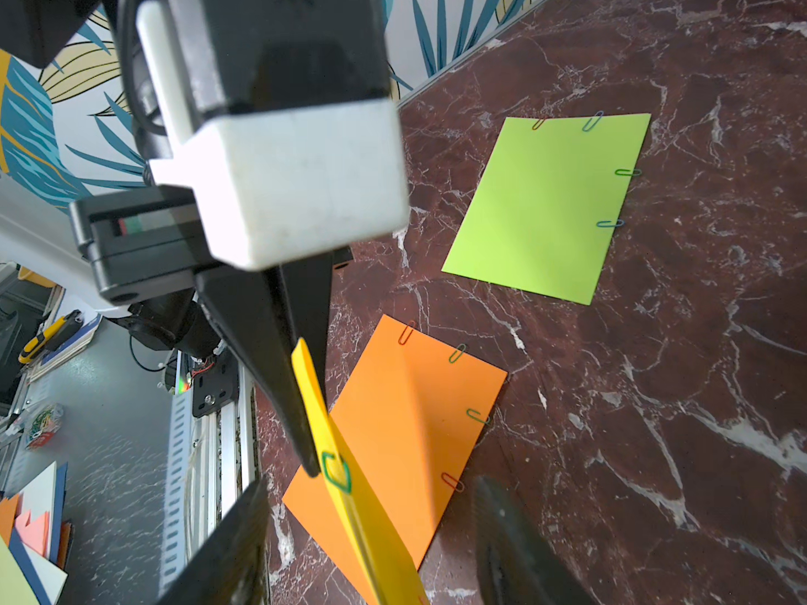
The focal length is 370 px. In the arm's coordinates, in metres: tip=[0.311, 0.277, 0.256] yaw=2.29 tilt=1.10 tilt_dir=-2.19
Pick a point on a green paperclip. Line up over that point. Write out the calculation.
Green paperclip: pixel (336, 471)
Going straight down, the gripper lands at: (503, 532)
Gap right in the image ≈ -0.017 m
Gap up in the image ≈ 0.008 m
Image right, in the arm's axes = (cos(yaw), sin(yaw)) = (cos(2.29), sin(2.29)) = (-0.659, 0.752)
Image up, in the arm's axes = (-sin(yaw), cos(yaw)) = (-0.752, -0.659)
Move = gap right × image right + gap up × image up = -0.017 × (-0.659, 0.752) + 0.008 × (-0.752, -0.659) = (0.005, -0.018) m
New position = tip + move = (0.311, 0.277) + (0.005, -0.018) = (0.316, 0.259) m
Length of the move = √(0.005² + (-0.018)²) = 0.019 m
Lined up already (within 0.02 m)? 0.019 < 0.02, so yes
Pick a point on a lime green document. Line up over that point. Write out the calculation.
Lime green document: pixel (548, 207)
Going straight down, the gripper lands at: (503, 532)
Gap right in the image ≈ 0.097 m
Gap up in the image ≈ 0.270 m
Image right, in the arm's axes = (cos(yaw), sin(yaw)) = (cos(2.29), sin(2.29)) = (-0.659, 0.752)
Image up, in the arm's axes = (-sin(yaw), cos(yaw)) = (-0.752, -0.659)
Move = gap right × image right + gap up × image up = 0.097 × (-0.659, 0.752) + 0.270 × (-0.752, -0.659) = (-0.267, -0.105) m
New position = tip + move = (0.311, 0.277) + (-0.267, -0.105) = (0.044, 0.172) m
Length of the move = √((-0.267)² + (-0.105)²) = 0.287 m
Lined up already (within 0.02 m)? 0.287 ≥ 0.02, so no
